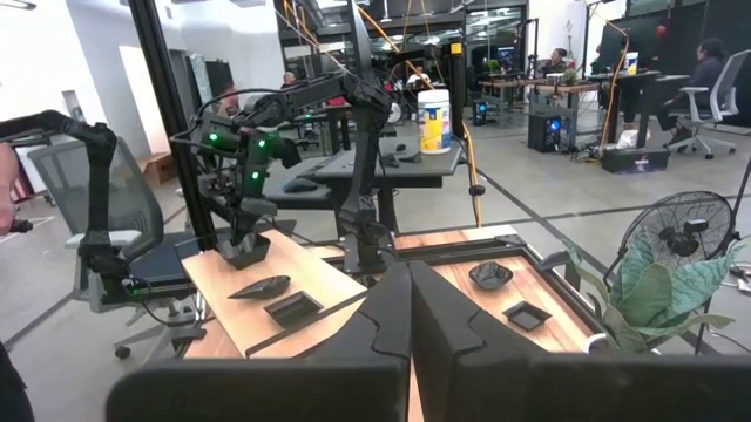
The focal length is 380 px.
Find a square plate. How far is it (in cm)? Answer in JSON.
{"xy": [528, 317], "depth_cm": 68.3}
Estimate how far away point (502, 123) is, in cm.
658.8
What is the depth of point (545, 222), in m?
3.095
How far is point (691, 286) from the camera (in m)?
0.431
